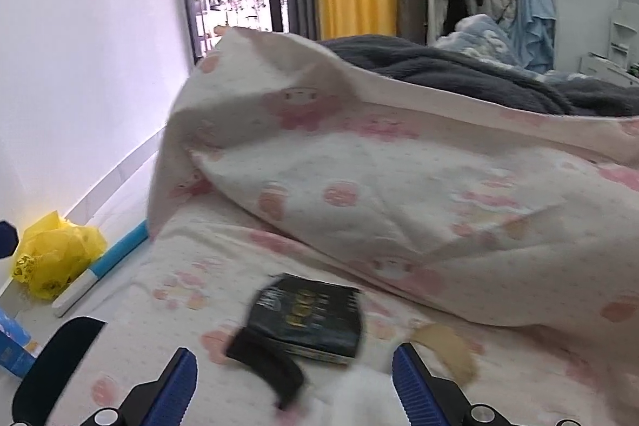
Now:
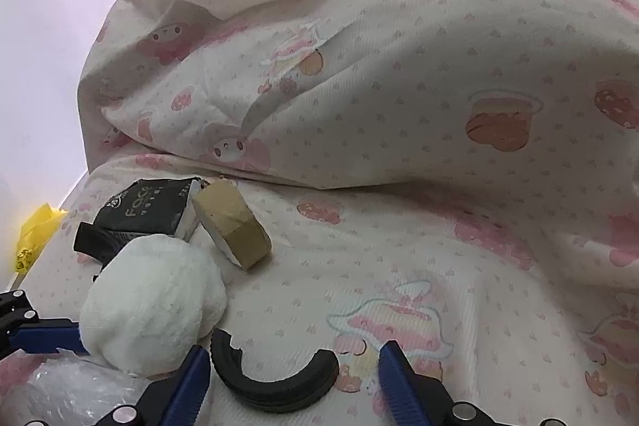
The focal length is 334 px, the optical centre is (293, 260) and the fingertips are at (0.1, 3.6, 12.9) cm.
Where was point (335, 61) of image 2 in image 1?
[535, 233]
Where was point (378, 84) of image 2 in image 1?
[565, 268]
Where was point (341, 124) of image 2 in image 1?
[524, 287]
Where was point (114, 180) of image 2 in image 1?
[225, 253]
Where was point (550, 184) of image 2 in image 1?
[626, 342]
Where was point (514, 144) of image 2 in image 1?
[621, 319]
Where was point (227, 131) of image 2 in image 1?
[403, 252]
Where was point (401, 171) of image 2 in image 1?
[542, 323]
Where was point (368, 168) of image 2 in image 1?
[524, 319]
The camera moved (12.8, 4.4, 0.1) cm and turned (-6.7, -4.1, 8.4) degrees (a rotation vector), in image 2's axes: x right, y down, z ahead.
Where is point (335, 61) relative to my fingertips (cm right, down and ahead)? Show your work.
In image 1: (535, 233)
Lens distortion: too large to triangulate
Estimated depth ≈ 14.2 cm
Right of the camera ≈ 2.0 cm
Down from the camera ≈ -9.8 cm
From the fingertips = (right, down, depth) − fingertips = (2.0, -9.8, 14.2) − (0.1, 3.6, 12.9) = (1.9, -13.4, 1.3) cm
Would the fingertips close on that exact spot? no
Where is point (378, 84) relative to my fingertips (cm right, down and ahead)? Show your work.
In image 1: (565, 268)
Lens distortion: too large to triangulate
Estimated depth ≈ 13.1 cm
Right of the camera ≈ 3.8 cm
Down from the camera ≈ -7.9 cm
From the fingertips = (right, down, depth) − fingertips = (3.8, -7.9, 13.1) − (0.1, 3.6, 12.9) = (3.7, -11.5, 0.2) cm
Would the fingertips close on that exact spot? no
